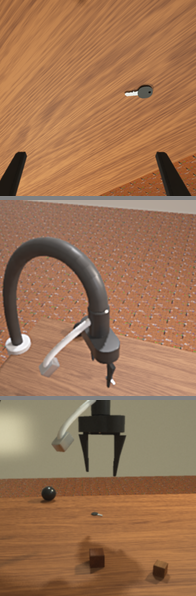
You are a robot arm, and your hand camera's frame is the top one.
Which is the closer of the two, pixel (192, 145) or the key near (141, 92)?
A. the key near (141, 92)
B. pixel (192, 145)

A

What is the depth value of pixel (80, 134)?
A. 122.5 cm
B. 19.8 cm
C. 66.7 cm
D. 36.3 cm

D

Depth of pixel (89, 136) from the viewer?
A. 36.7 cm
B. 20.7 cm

A

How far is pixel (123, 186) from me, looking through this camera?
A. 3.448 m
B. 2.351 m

B

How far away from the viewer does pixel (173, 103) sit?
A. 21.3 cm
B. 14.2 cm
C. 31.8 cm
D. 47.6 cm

C

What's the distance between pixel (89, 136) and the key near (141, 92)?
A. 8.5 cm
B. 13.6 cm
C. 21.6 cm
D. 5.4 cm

B

